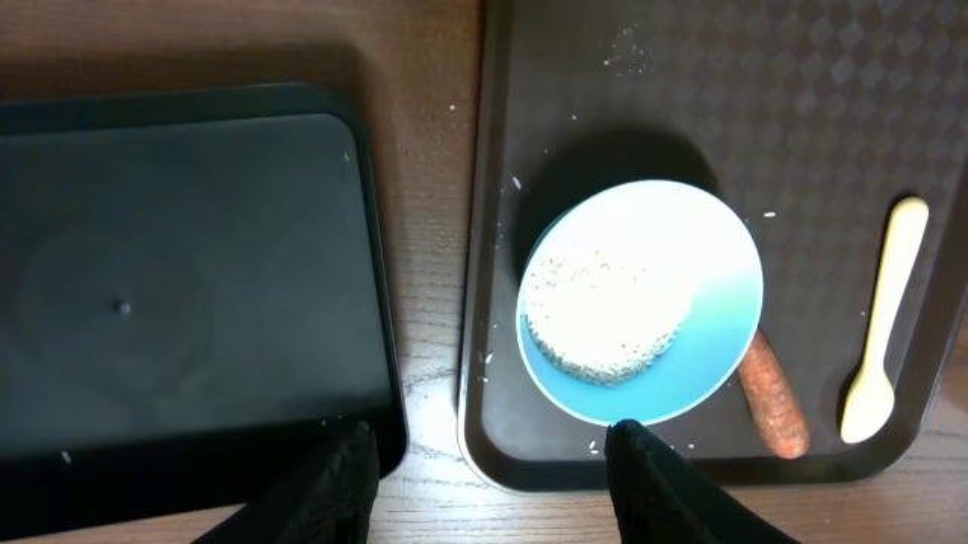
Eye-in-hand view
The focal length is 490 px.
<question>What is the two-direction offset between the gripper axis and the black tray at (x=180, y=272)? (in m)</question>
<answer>It's 0.151 meters to the left and 0.034 meters down in the gripper's frame.</answer>
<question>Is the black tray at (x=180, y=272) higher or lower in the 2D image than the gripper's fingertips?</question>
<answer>The black tray at (x=180, y=272) is higher in the 2D image.</answer>
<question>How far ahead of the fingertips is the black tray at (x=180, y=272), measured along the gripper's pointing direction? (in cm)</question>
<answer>About 14.4 centimeters along the axis.</answer>
